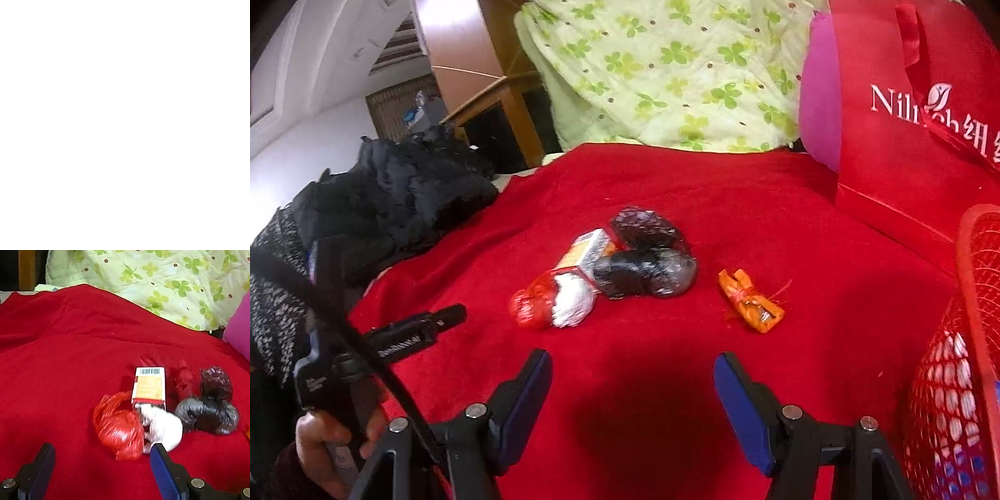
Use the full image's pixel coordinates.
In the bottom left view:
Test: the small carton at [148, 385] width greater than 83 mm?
no

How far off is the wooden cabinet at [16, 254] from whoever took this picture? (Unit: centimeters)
61.3 cm

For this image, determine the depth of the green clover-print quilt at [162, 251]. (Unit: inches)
26.2 in

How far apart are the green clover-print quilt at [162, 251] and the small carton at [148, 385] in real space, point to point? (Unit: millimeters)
838 mm

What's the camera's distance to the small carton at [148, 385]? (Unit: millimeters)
267 mm

